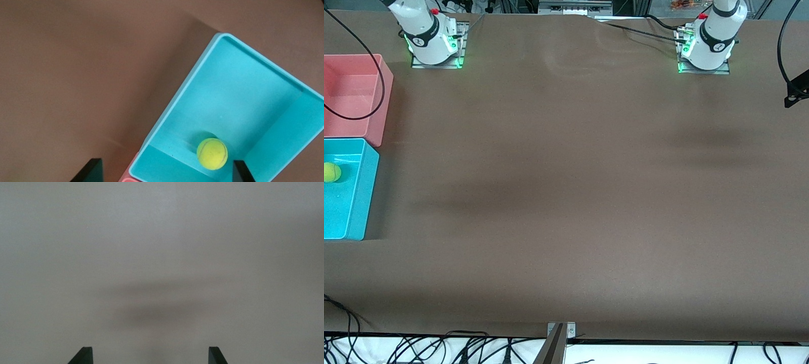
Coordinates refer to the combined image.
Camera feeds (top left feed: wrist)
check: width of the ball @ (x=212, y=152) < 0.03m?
nope
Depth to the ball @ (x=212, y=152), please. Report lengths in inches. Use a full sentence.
Seen from the camera, the ball @ (x=212, y=152) lies at a depth of 17.7in.
